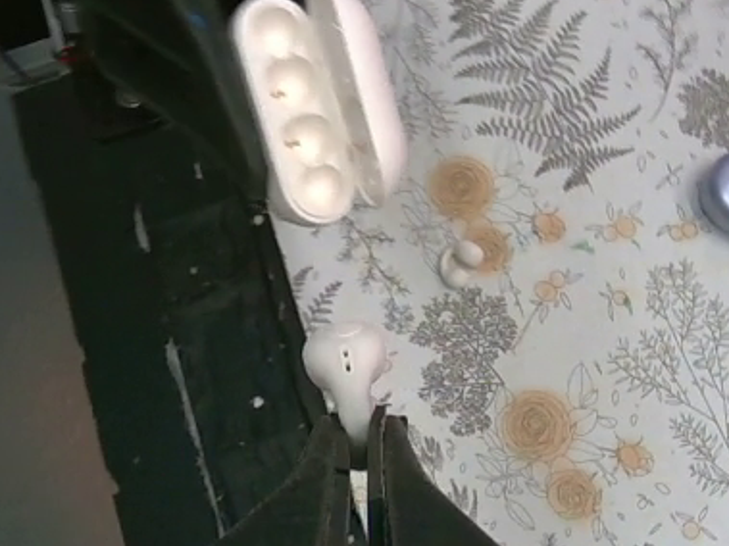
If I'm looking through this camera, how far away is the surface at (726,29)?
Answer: Looks like 47.2 centimetres.
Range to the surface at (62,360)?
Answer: That's 44.8 centimetres.
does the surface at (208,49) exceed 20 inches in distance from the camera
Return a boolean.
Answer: False
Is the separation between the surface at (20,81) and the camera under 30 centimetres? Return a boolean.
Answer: False
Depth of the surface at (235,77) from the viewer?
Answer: The camera is 22.0 centimetres from the surface at (235,77).
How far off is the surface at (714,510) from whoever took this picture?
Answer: Around 39.4 centimetres.
